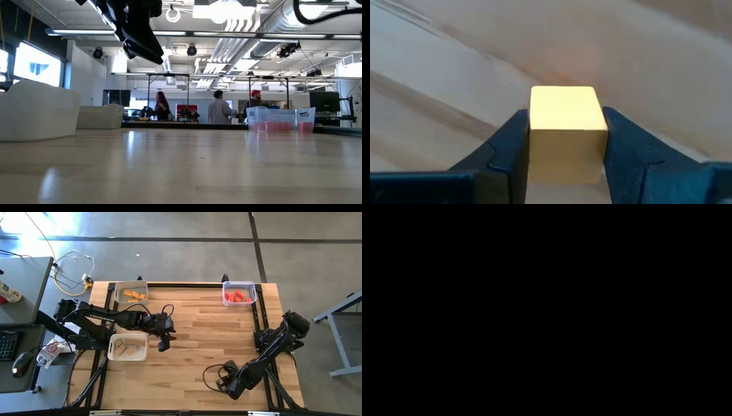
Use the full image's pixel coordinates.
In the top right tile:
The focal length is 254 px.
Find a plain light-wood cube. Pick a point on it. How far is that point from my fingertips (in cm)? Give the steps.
Where the fingertips would meet: pixel (563, 119), depth ≈ 10.9 cm
Plain light-wood cube: pixel (566, 127), depth ≈ 9.1 cm
Forward = object depth − fingertip depth = 9.1 − 10.9 = -1.8 cm
Right of the fingertips ≈ 0.0 cm
Down from the fingertips ≈ 0.0 cm
Straight-line distance = √(forward² + right² + down²) = √((-1.8)² + 0.0² + 0.0²) = 1.8 cm
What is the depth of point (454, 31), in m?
0.128
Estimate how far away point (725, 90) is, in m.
0.115
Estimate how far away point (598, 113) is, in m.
0.098
